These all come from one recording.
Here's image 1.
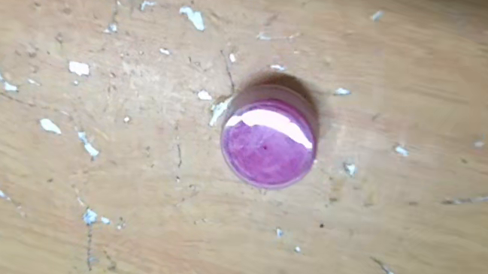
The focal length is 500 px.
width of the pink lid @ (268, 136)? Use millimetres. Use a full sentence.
The width across the pink lid @ (268, 136) works out to 32 millimeters.
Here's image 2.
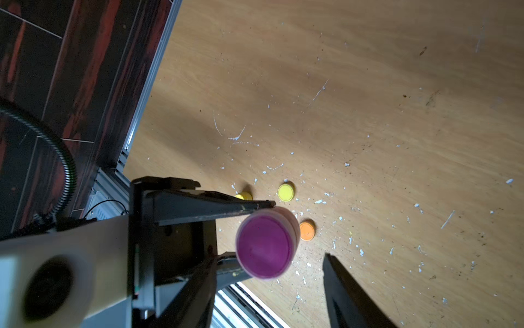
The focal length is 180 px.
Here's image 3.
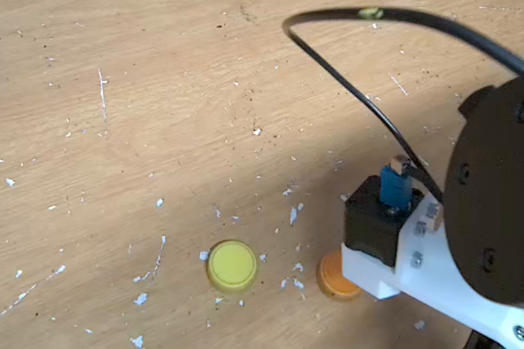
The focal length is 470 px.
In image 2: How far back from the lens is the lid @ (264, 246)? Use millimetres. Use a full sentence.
The range from the camera to the lid @ (264, 246) is 94 millimeters.
